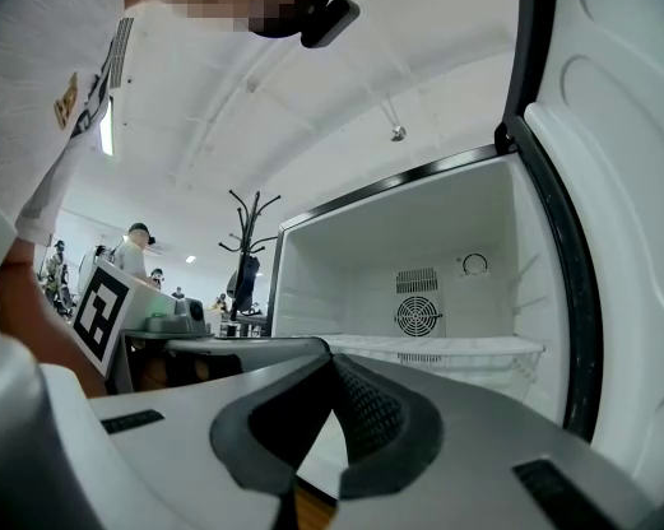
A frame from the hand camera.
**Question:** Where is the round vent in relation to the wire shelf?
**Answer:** The round vent is on the back wall, above the wire shelf.

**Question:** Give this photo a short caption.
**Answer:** Gripper in front of an open, empty fridge

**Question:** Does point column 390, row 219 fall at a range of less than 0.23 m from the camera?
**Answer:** No

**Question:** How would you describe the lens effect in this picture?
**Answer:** Wide-angle, with fisheye distortion

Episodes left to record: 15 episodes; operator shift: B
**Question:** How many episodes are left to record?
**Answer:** There are 15 episodes left to record.

